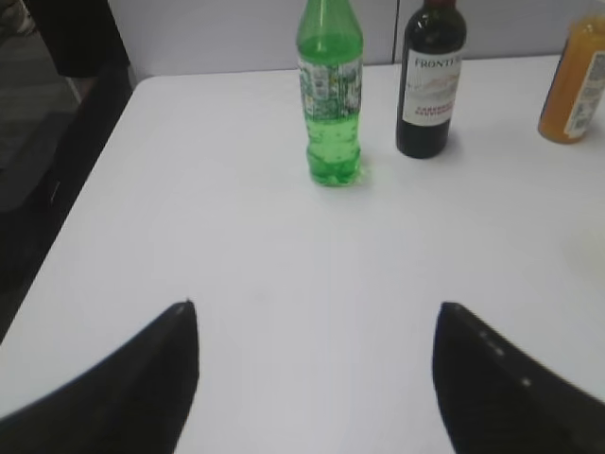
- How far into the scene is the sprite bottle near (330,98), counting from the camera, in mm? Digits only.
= 437
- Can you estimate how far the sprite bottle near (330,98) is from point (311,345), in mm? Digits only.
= 225
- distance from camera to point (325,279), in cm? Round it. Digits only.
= 44
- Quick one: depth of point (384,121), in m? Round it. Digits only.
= 0.62
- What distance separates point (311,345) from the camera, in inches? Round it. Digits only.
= 16
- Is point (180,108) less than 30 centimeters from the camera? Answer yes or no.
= no
